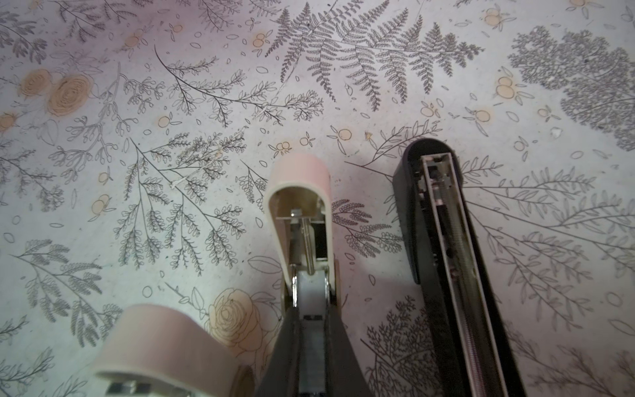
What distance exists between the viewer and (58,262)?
142 millimetres

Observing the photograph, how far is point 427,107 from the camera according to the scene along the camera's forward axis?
0.15 meters

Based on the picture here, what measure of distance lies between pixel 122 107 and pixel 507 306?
28.2 centimetres

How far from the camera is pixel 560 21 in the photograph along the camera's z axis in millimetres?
158

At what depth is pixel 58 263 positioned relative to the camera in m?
0.14

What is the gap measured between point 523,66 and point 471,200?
3.98 inches

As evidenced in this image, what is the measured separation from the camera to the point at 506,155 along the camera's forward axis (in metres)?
0.13

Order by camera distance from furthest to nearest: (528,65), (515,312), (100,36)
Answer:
(100,36) → (528,65) → (515,312)

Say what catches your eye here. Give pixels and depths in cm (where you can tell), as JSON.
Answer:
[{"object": "open pink stapler shell", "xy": [298, 192]}, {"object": "black stapler", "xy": [446, 247], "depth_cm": 9.7}]

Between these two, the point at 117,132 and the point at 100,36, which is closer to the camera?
the point at 117,132

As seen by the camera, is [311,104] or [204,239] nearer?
[204,239]

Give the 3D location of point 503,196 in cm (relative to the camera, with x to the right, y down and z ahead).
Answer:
(10.9, 0.2, 12.7)

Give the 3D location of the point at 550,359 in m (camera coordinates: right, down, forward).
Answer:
(0.111, 0.073, 0.104)

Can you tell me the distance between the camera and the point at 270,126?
0.512ft

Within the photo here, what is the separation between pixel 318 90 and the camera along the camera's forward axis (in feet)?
0.53

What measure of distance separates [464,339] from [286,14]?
0.23 m

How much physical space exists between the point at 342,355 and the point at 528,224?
12.5 cm

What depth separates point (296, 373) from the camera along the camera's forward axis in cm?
6.5
